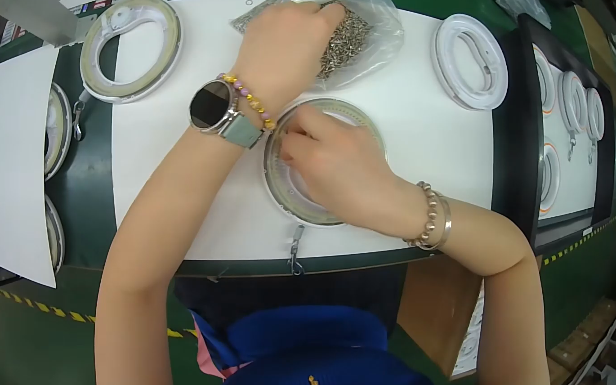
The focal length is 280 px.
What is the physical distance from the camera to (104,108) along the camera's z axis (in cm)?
23.9

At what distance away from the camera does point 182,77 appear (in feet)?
0.822

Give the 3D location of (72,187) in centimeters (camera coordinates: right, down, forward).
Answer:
(-28.0, -0.2, 24.2)

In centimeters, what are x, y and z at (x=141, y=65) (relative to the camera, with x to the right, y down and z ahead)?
(-18.5, -14.2, 24.5)

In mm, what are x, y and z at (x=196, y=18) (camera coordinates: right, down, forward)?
(-122, -197, 248)

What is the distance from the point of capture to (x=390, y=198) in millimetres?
206

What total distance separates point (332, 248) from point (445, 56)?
27.4 cm

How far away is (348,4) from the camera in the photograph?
26.4 centimetres

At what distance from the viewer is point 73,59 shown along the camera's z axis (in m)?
0.219

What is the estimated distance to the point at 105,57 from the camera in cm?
22.8

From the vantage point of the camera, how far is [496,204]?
0.342 meters

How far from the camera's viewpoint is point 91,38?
0.675 feet

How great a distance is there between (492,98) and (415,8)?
0.700ft

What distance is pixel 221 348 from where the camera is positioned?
36.9 cm
